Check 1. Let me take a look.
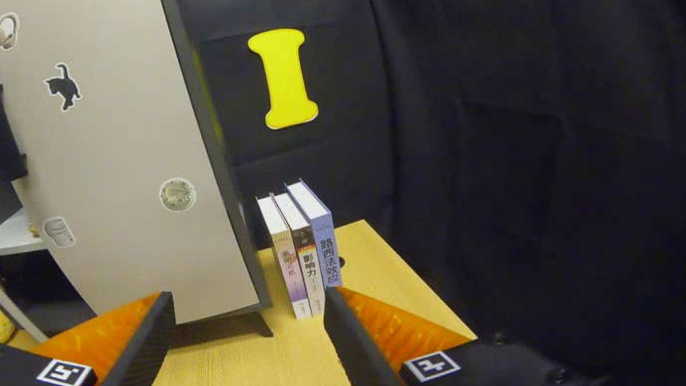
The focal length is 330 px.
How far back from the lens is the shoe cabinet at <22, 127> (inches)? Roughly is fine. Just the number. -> 8
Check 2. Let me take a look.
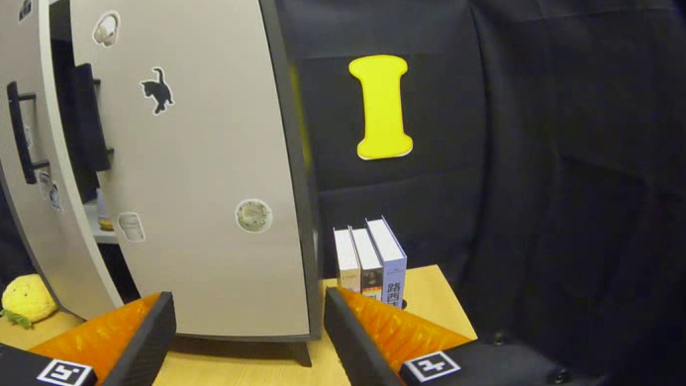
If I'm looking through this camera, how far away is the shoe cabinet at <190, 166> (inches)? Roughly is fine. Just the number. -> 13
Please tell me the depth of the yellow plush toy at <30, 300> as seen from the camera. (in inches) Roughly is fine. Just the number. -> 18
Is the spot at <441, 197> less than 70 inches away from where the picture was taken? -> yep
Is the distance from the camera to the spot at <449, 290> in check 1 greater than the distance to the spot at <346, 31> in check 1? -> yep
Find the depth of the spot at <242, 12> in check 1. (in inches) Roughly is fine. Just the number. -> 26
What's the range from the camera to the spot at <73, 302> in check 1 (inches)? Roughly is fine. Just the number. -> 16
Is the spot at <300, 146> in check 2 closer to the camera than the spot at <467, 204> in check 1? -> yep
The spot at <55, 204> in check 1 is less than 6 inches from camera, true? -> nope
